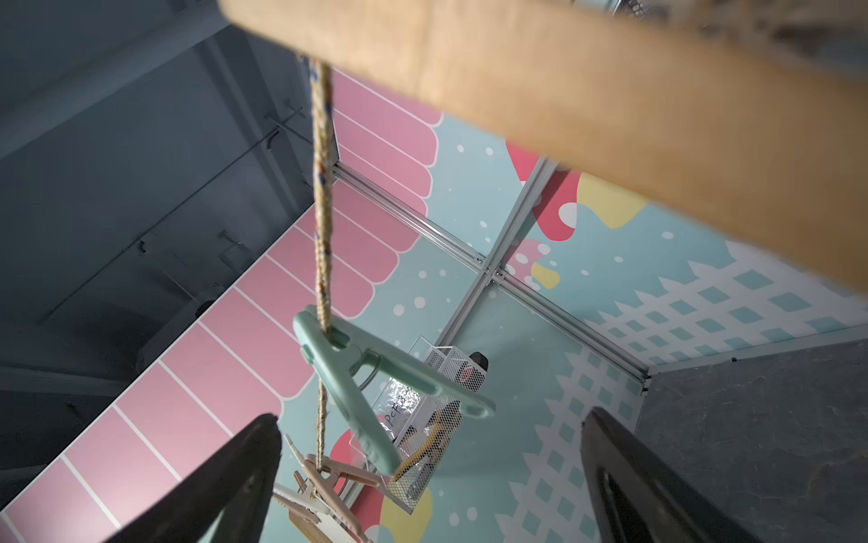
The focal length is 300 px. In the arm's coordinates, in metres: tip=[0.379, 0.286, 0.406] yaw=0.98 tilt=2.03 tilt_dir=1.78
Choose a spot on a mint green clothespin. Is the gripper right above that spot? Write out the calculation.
Mint green clothespin: at (336, 355)
Where the gripper would land: (429, 436)
Gap right in the image ≈ 0.001 m
Gap up in the image ≈ -0.001 m
Image right, in the arm's axes = (cos(yaw), sin(yaw)) = (cos(0.98), sin(0.98)) = (0.557, 0.830)
Image up, in the arm's axes = (-sin(yaw), cos(yaw)) = (-0.830, 0.557)
Move = gap right × image right + gap up × image up = 0.001 × (0.557, 0.830) + (-0.001) × (-0.830, 0.557) = (0.001, 0.000) m
Target = tip + move = (0.379, 0.286) + (0.001, 0.000) = (0.380, 0.286) m
Length of the move = √(0.001² + 0.000²) = 0.001 m
Lined up (within 0.02 m)? 0.001 < 0.02, so yes
